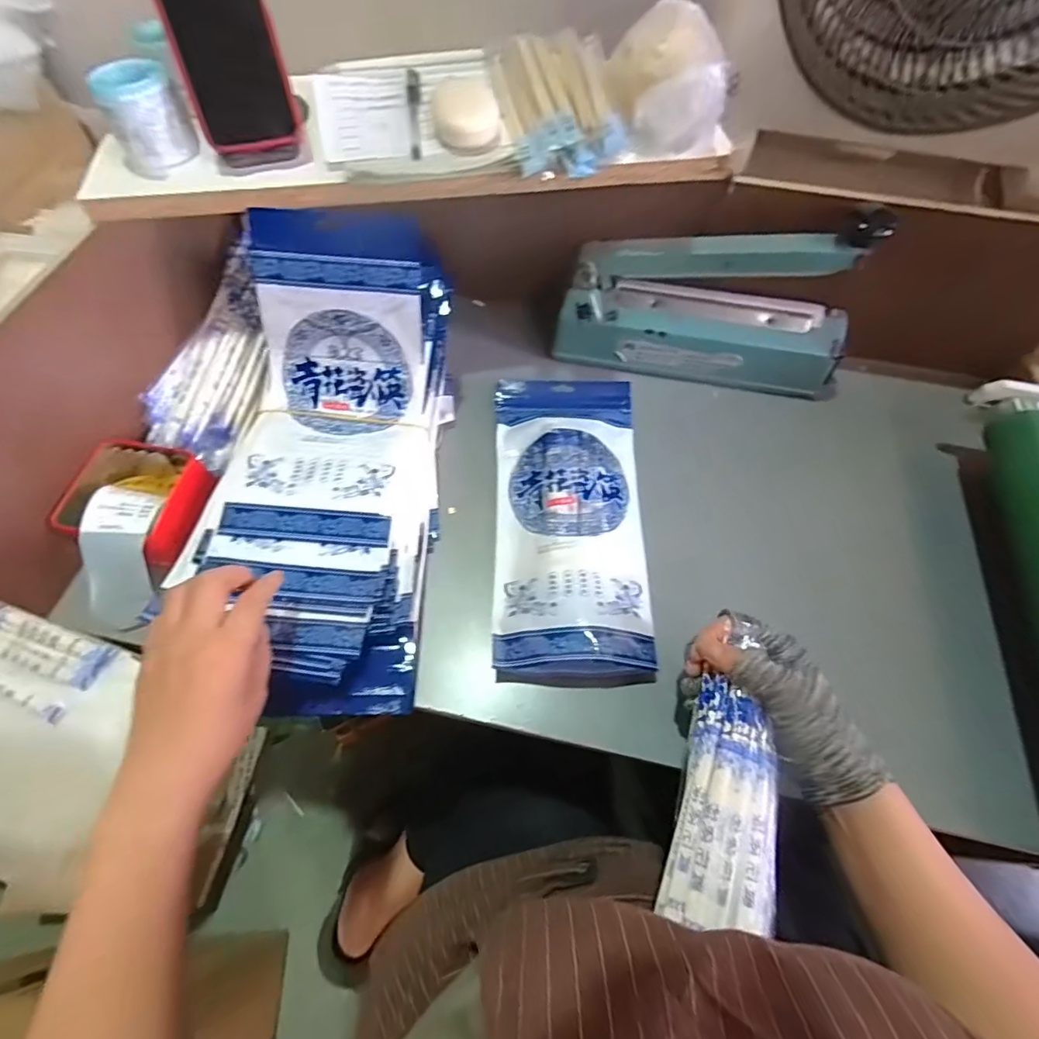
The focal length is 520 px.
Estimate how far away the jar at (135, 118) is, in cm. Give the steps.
Opposite edges: (107, 62), (166, 176)
Physical size across the line of sight ≈ 10.7 cm
Apparent size = sqrt((166 - 107)^2 + (176 - 62)^2) = 128 px
Distance = focal length * physical size / apparent size = 520 * 10.7 / 128 = 43.5 cm
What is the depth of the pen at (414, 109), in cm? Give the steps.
Opposite edges: (413, 68), (413, 161)
Physical size across the line of sight ≈ 8.5 cm
Apparent size = 161 - 68 = 93 px
Distance = focal length * physical size / apparent size = 520 * 8.5 / 93 = 47.5 cm
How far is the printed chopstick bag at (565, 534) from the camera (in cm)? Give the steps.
Opposite edges: (576, 380), (574, 687)
Physical size across the line of sight ≈ 29.0 cm
Apparent size = sqrt((576 - 574)^2 + (687 - 380)^2) = 307 px
Distance = focal length * physical size / apparent size = 520 * 29.0 / 307 = 49.1 cm
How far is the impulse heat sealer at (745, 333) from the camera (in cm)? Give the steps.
Opposite edges: (564, 294), (847, 335)
Physical size across the line of sight ≈ 29.2 cm
Apparent size = sqrt((847 - 564)^2 + (335 - 294)^2) = 286 px
Distance = focal length * physical size / apparent size = 520 * 29.2 / 286 = 53.1 cm
